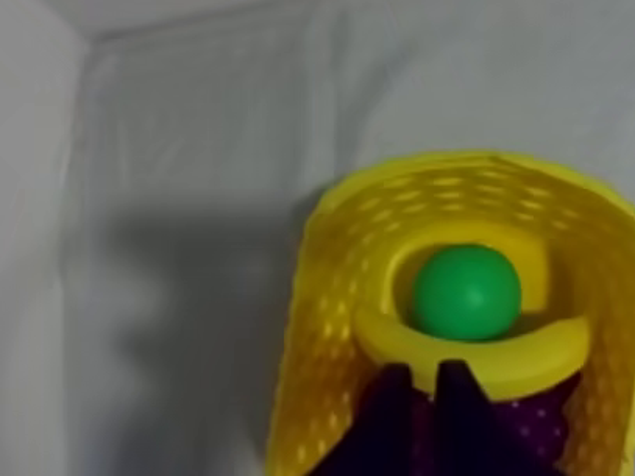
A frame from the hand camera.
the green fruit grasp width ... 0.064 m
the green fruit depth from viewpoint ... 0.348 m
